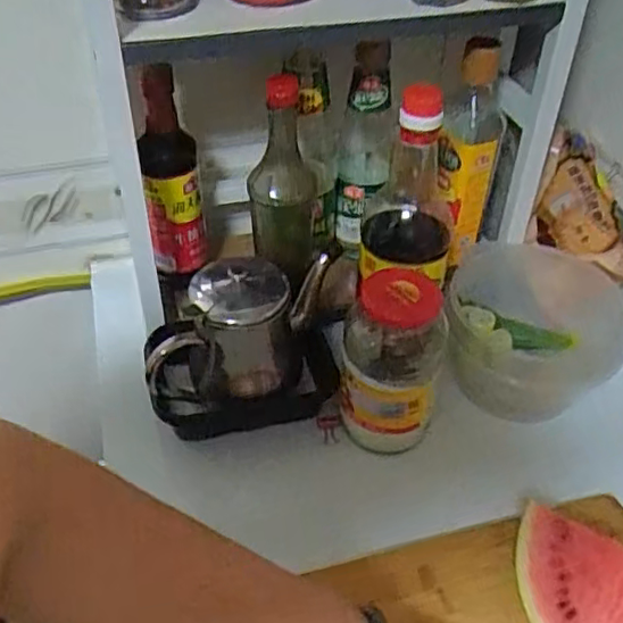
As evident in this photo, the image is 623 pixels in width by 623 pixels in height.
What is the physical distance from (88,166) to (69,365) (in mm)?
276

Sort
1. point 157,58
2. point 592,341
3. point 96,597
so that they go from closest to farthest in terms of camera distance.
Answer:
point 96,597 < point 157,58 < point 592,341

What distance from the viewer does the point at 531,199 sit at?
0.709 meters

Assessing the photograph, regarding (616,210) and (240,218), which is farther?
(240,218)

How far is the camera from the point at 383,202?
662mm

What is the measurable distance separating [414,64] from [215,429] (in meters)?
0.391

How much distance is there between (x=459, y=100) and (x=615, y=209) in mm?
175

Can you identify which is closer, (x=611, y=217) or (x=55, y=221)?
(x=611, y=217)

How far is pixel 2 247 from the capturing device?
2.527 ft

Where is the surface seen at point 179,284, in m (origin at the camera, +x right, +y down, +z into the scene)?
(-0.144, -0.029, 0.752)

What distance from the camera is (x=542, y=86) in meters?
0.633

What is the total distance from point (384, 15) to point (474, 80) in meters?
0.130

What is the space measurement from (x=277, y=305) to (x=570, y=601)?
30.3 cm

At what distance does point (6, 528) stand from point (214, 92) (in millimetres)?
446

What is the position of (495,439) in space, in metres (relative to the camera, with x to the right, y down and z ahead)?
(0.187, 0.130, 0.737)

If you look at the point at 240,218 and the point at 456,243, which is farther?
the point at 240,218

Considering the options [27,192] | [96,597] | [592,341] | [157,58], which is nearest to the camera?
[96,597]

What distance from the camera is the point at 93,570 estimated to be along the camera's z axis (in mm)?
348

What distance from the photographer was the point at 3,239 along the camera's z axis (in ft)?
2.501

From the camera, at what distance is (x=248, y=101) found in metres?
0.674

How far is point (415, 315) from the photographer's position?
558 mm

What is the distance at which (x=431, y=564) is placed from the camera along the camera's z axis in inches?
21.82

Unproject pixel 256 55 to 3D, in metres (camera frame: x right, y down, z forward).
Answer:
(-0.046, -0.212, 0.575)
